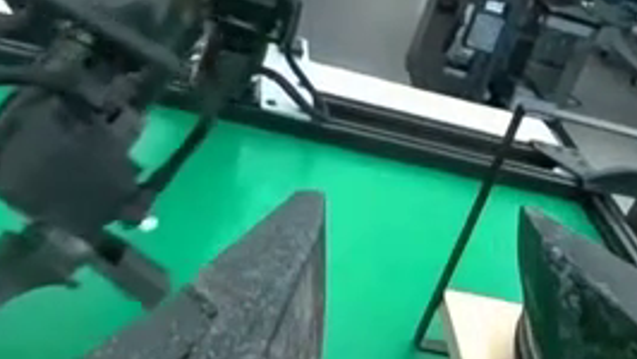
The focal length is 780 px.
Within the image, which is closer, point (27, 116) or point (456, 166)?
point (27, 116)

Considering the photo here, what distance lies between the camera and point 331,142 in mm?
696

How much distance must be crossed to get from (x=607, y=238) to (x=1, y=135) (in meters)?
0.534

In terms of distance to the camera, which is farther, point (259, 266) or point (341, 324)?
point (341, 324)

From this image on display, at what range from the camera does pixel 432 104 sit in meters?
0.809

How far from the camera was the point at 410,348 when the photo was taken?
504 millimetres

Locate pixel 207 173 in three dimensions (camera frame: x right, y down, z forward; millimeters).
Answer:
(-85, -6, 599)

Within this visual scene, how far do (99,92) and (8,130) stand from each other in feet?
0.136

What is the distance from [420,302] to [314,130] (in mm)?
208

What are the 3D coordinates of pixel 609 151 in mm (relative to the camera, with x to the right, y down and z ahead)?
(1163, -112, 3079)

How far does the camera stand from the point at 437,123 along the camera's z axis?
75.9 centimetres

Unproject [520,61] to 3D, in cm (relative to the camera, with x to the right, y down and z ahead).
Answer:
(78.4, -45.9, 295.5)

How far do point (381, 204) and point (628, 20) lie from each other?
3618mm

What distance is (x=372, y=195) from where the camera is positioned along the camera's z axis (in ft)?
2.117

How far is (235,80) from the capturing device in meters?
0.669

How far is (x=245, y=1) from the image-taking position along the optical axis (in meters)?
0.632

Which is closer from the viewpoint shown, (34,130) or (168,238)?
(34,130)

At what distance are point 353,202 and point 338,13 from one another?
2.979 metres

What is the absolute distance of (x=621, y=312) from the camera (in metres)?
0.074

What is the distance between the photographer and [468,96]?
3000 mm

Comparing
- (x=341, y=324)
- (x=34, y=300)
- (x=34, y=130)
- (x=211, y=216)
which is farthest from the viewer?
(x=211, y=216)

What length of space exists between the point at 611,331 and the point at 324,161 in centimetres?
59.2

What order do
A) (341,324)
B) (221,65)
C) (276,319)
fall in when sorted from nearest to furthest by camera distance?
(276,319) → (341,324) → (221,65)
